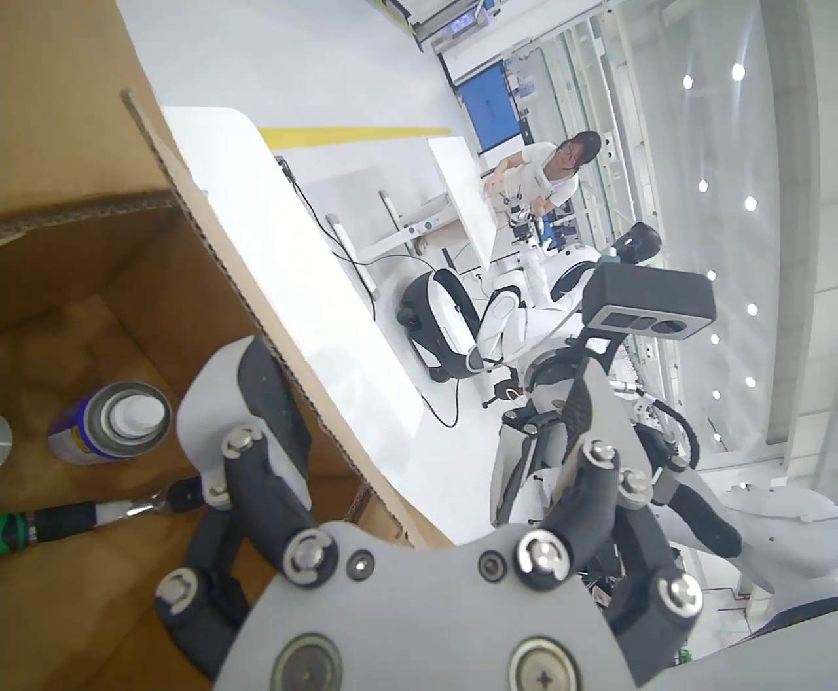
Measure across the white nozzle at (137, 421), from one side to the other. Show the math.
Real span ≈ 2.3 cm
Edge pixels: (137, 395), (137, 438)
Span in pixels = 438 - 395 = 43 px
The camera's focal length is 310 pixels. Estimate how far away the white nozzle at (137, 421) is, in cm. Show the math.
Distance = focal length * real span / span in pixels = 310 * 2.3 / 43 = 16.6 cm
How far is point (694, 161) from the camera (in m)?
5.34
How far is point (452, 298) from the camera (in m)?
2.07
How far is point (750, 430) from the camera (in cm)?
555.2
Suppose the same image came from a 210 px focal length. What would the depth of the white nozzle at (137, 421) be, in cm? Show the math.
Distance = focal length * real span / span in pixels = 210 * 2.3 / 43 = 11.2 cm
